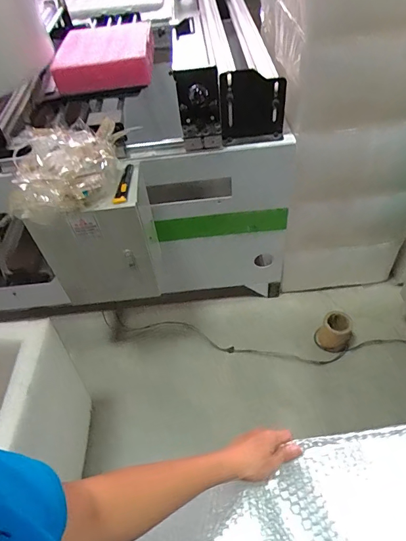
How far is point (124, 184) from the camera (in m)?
1.012
